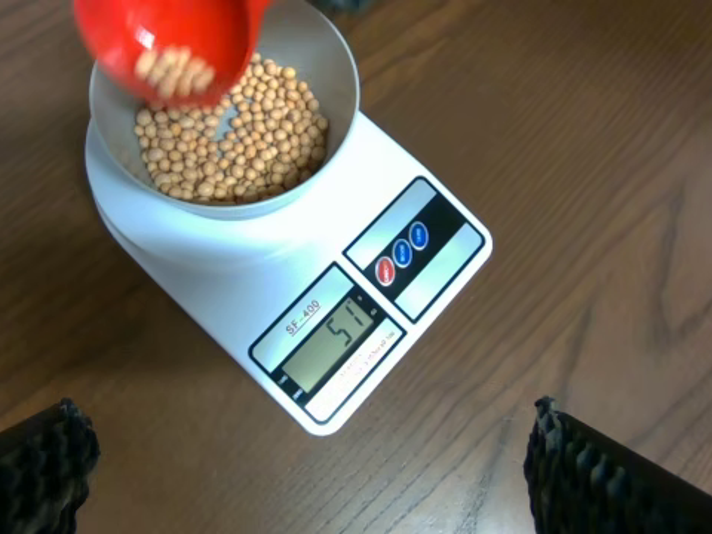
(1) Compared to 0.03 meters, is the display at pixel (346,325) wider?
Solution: No.
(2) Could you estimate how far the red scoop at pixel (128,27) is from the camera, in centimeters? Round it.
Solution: ~18 centimeters.
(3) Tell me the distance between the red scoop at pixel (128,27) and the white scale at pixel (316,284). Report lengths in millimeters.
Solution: ~145 millimeters.
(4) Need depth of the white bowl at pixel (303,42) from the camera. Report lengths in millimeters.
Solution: ~243 millimeters.
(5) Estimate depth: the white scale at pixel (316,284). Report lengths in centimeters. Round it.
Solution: ~26 centimeters.
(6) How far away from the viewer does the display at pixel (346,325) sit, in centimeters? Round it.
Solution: ~26 centimeters.
